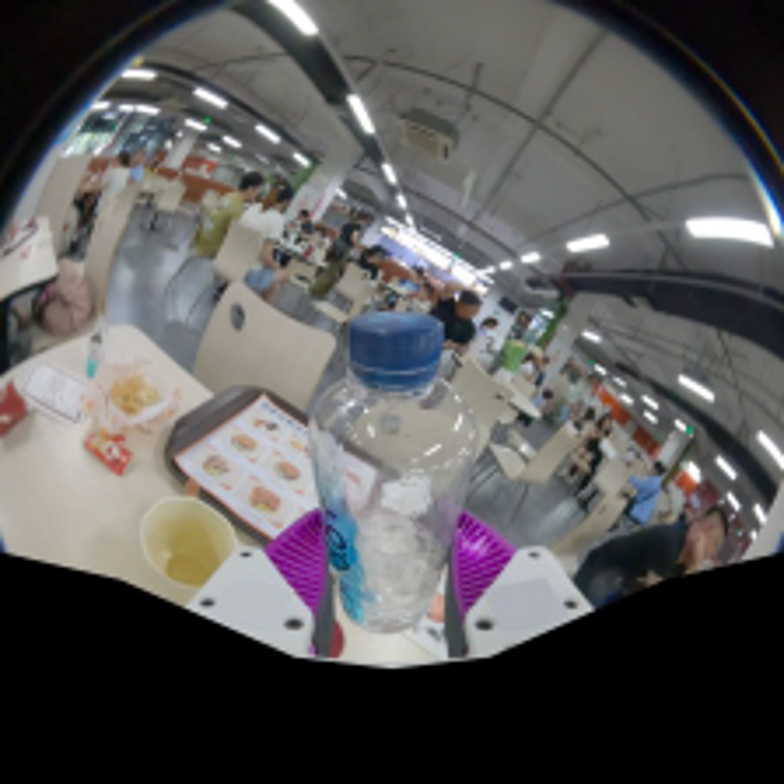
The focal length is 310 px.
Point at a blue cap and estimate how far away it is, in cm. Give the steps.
Pixel: (397, 351)
Endpoints: (351, 351), (439, 351)
Size in the image = 439 - 351 = 88 px
Real size ≈ 2.4 cm
Depth = focal length · real size / size in the image = 310 · 2.4 / 88 = 8.5 cm
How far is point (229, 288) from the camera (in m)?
0.68
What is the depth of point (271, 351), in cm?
71.1
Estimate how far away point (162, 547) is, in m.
0.20
